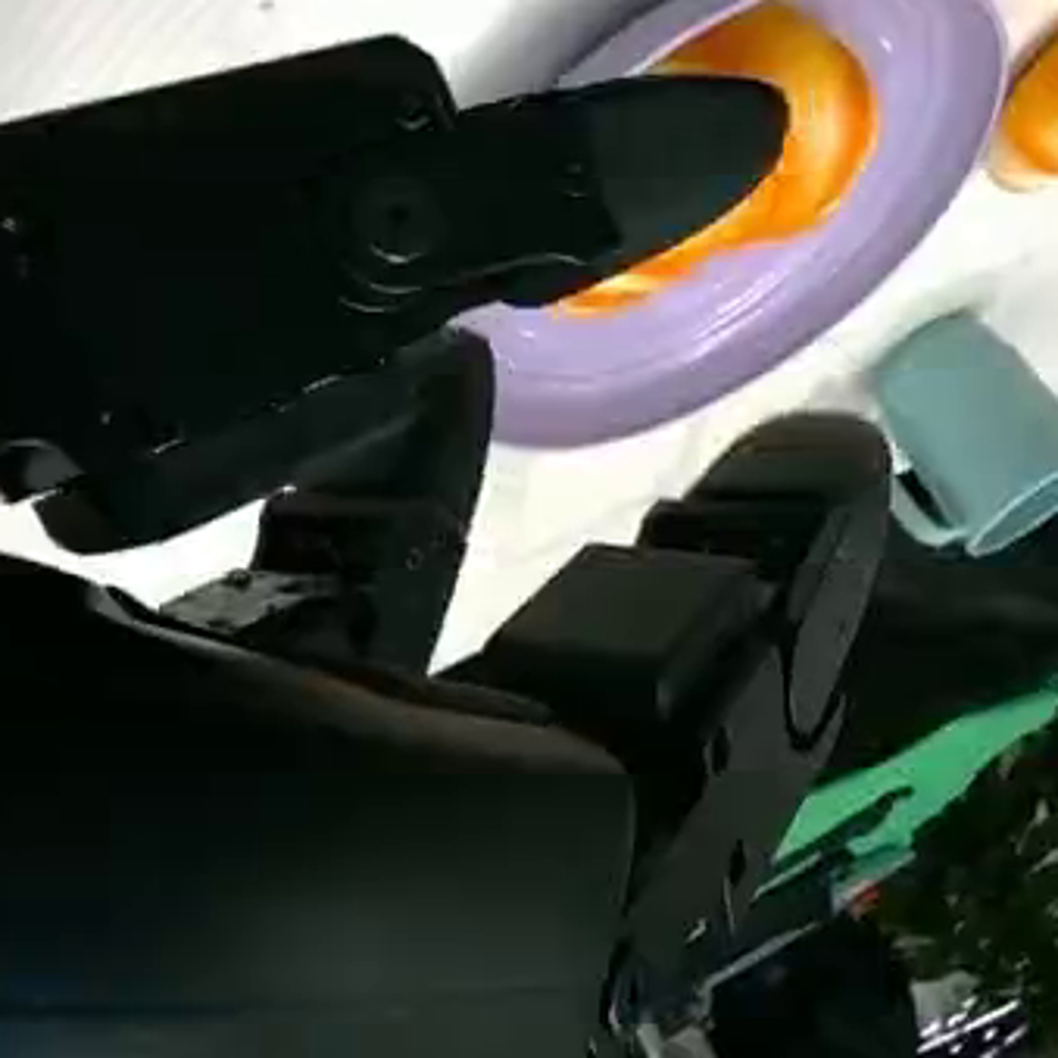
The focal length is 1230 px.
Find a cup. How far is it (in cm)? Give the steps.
Pixel: (987, 441)
Endpoints: (885, 355), (1037, 524)
Size in the image = sqrt((1037 - 885)**2 + (524 - 355)**2) = 227 px
Physical size ~ 11.0 cm
Depth = focal length * physical size / size in the image = 1230 * 11.0 / 227 = 59.6 cm
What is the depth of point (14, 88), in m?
0.23
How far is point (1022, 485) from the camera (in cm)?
53.6
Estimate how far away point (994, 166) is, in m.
0.45
